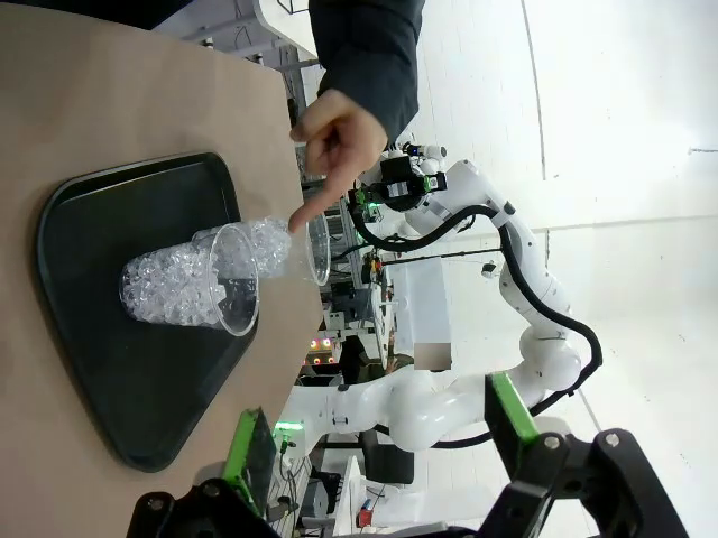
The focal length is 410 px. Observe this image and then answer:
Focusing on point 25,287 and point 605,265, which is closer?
point 25,287

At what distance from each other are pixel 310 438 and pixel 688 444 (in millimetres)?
3280

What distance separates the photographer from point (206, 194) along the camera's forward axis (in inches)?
19.08

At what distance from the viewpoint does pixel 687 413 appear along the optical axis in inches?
101.24

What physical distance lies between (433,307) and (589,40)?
2790 millimetres

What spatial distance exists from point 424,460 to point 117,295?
310.6 cm

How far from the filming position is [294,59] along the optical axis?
315.6 cm

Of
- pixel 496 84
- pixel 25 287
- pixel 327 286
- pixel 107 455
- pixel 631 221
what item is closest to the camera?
pixel 25 287

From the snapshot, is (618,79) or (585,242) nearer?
(618,79)

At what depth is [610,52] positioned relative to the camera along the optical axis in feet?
9.133

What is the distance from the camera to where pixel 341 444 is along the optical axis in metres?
2.805

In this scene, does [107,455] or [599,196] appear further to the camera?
[599,196]

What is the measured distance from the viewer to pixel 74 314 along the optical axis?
26.0 centimetres

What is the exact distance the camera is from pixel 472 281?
11.468ft

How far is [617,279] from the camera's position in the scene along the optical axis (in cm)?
367.9

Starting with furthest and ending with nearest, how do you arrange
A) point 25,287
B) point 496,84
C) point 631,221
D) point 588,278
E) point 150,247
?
point 588,278 > point 631,221 > point 496,84 > point 150,247 > point 25,287

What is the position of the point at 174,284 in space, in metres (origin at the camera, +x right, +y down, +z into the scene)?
(-0.146, 0.007, 0.299)

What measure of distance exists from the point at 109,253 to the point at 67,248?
0.160ft

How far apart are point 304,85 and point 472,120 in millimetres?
1670

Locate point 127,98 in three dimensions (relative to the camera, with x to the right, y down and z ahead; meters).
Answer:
(-0.229, -0.175, 0.329)

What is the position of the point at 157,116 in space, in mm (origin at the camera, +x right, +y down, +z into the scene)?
(-219, -173, 381)

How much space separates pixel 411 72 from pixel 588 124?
3590 millimetres

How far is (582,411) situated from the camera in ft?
9.859
